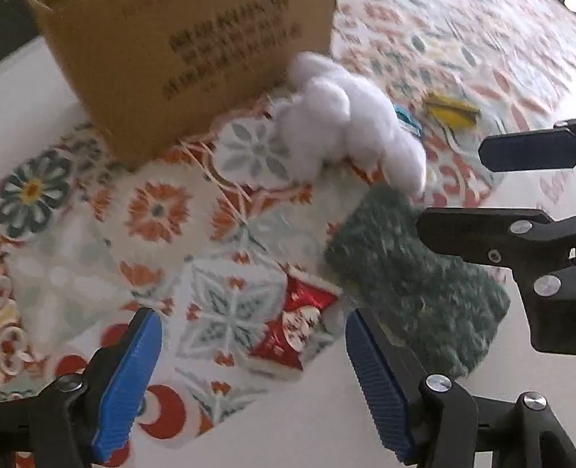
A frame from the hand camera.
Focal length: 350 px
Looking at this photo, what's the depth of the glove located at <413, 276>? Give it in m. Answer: about 0.206 metres
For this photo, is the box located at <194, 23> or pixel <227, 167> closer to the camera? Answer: the box located at <194, 23>
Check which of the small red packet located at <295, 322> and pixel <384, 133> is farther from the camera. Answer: pixel <384, 133>
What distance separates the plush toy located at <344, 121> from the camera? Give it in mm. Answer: about 225 millimetres
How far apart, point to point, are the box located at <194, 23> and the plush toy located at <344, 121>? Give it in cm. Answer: about 12.1 centimetres
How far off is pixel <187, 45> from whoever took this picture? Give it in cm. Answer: about 21.1 centimetres
